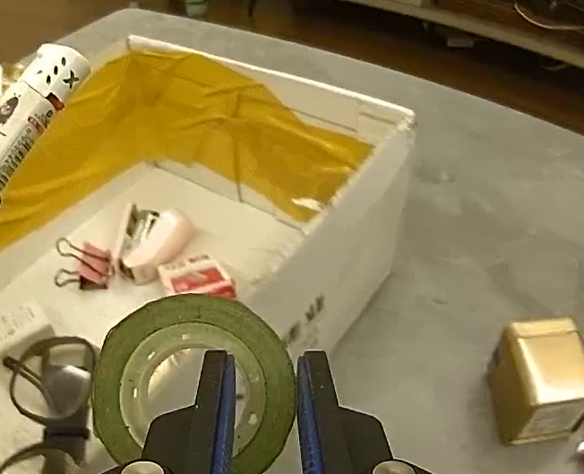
<question>What depth does the camera see the green tape roll at (176, 349) at in meters? Tell me briefly.</question>
<answer>Approximately 0.124 metres.</answer>
<question>Depth of the gold tin at (542, 381) from the viewer in meters? Tell me briefly.</question>
<answer>0.251 metres from the camera.</answer>
<question>Depth reading at the white box at (355, 204) in meters? Tell me briefly.</question>
<answer>Close to 0.247 metres.</answer>
<question>the white plug at (11, 329) or the surface at (328, 272) nearer to camera
Tell me briefly.</question>
<answer>Going with the surface at (328, 272).</answer>
<question>How far back is the surface at (453, 222) relative to the surface at (93, 330), as seen by the camera in meters? Tell me briefly.</question>
<answer>Around 0.072 metres, I think.</answer>
<question>how far away is the surface at (373, 323) from the camera in this shot
Measure in meters. Tell me briefly.</question>
<answer>Around 0.338 metres.</answer>
<question>Let me know the depth of the surface at (499, 71). Measure in meters. Tell me briefly.</question>
<answer>Depth: 1.526 metres.</answer>
